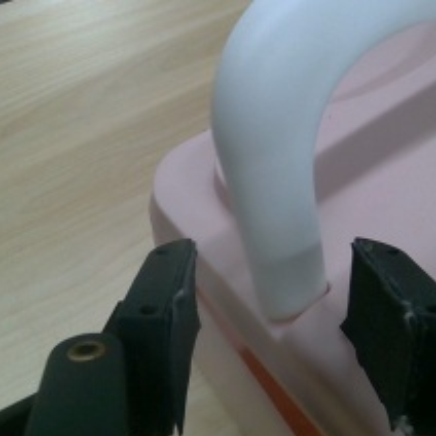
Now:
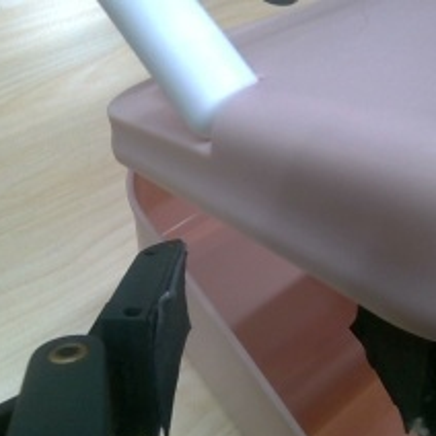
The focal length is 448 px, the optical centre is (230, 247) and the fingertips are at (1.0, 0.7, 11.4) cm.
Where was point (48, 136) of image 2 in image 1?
[68, 149]
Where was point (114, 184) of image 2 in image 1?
[132, 198]
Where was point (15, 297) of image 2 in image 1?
[37, 311]
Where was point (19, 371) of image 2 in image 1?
[39, 372]
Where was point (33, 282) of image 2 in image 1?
[55, 297]
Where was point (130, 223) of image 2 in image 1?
[148, 236]
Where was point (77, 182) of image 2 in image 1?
[96, 196]
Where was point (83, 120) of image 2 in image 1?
[102, 132]
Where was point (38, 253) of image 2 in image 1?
[59, 268]
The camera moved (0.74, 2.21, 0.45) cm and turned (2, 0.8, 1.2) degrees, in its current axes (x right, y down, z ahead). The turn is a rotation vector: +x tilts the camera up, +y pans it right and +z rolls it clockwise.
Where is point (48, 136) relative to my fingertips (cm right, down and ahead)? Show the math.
Same point in image 1: (68, 149)
Lens distortion: small
Corrected for the turn = (68, 149) rotated by (-2, -0.8, -1.2) degrees = (60, 168)
Shift in y = 168 - 136 = 32 px
Pixels from centre = 168 - 247 = -79 px
Depth = (focal length * move down - pixels from centre * move ahead) / shift = (448 * 2.21 - (-79) * 0.45) / 32 = (990.08 - (-35.55)) / 32 = 1025.63 / 32 = 32.1 cm
Right of the camera = (x - centre x) * depth / focal length = (48 - 230) * 32.1 / 448 = -13.0 cm
Down from the camera = (y - centre y) * depth / focal length = (136 - 247) * 32.1 / 448 = -8.0 cm
From the fingertips = (right, down, depth) - fingertips = (-13.0, -8.0, 32.1) - (1.0, 0.7, 11.4) = (-14.0, -8.7, 20.7) cm
Between the fingers? no
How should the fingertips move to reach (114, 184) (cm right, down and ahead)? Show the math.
Same point in image 1: (132, 198)
Lens distortion: small
Corrected for the turn = (132, 198) rotated by (-2, -0.8, -1.2) degrees = (125, 216)
Shift in y = 216 - 184 = 32 px
Pixels from centre = 216 - 247 = -31 px
Depth = (focal length * move down - pixels from centre * move ahead) / shift = (448 * 2.21 - (-31) * 0.45) / 32 = (990.08 - (-13.95)) / 32 = 1004.03 / 32 = 31.4 cm
Right of the camera = (x - centre x) * depth / focal length = (114 - 230) * 31.4 / 448 = -8.1 cm
Down from the camera = (y - centre y) * depth / focal length = (184 - 247) * 31.4 / 448 = -4.4 cm
From the fingertips = (right, down, depth) - fingertips = (-8.1, -4.4, 31.4) - (1.0, 0.7, 11.4) = (-9.1, -5.1, 20.0) cm
Between the fingers? no
